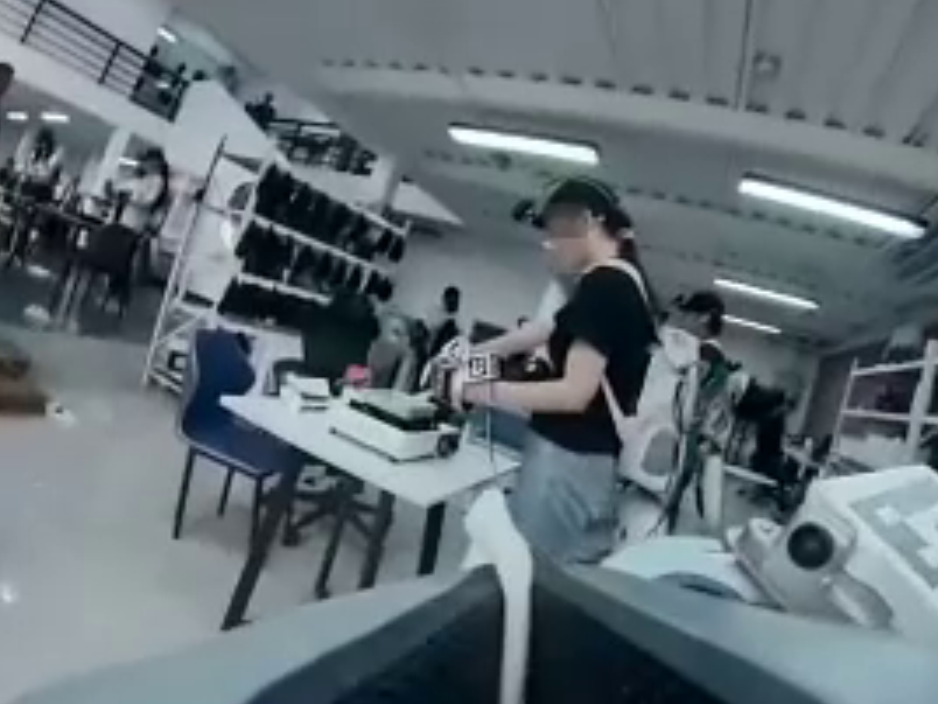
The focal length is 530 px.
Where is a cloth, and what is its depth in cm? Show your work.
Location: (565, 492)
Edges: (517, 480), (614, 511)
Size in the image = sqrt((614 - 517)^2 + (511 - 480)^2) = 102 px
Actual size: about 25.2 cm
Depth = focal length * actual size / size in the image = 530 * 25.2 / 102 = 130.9 cm
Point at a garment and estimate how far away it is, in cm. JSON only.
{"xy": [603, 313], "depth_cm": 123.5}
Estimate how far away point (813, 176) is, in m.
3.26
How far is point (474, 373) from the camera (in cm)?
126.0
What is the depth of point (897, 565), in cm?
14.6
